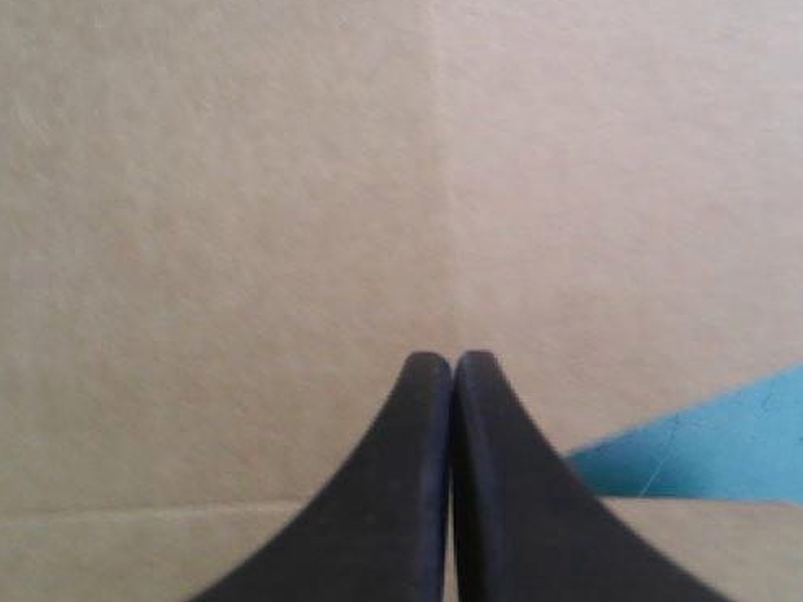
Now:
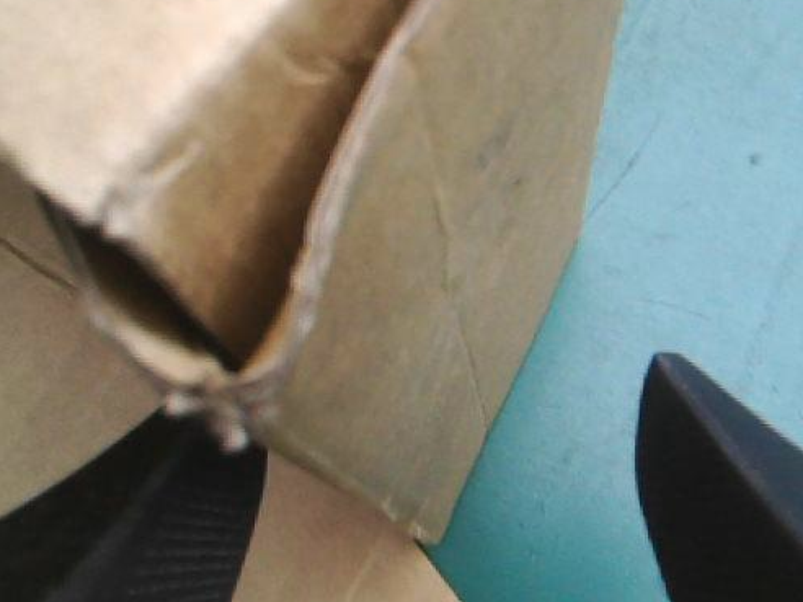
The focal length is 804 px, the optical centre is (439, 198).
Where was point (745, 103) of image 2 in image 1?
out of view
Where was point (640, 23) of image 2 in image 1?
out of view
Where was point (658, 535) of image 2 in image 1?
on the gripper
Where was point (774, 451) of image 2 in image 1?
on the gripper
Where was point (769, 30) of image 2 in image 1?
out of view
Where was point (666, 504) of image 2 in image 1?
on the gripper
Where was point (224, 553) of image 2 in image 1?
on the gripper
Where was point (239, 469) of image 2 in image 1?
on the gripper
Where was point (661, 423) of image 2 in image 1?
on the gripper
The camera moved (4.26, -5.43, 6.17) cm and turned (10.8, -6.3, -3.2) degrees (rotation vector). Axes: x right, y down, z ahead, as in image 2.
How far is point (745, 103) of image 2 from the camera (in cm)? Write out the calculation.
In image 1: out of view, so can't triangulate
Depth ≈ 26.5 cm
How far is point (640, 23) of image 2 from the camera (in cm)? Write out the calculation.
In image 1: out of view, so can't triangulate
Depth ≈ 28.0 cm
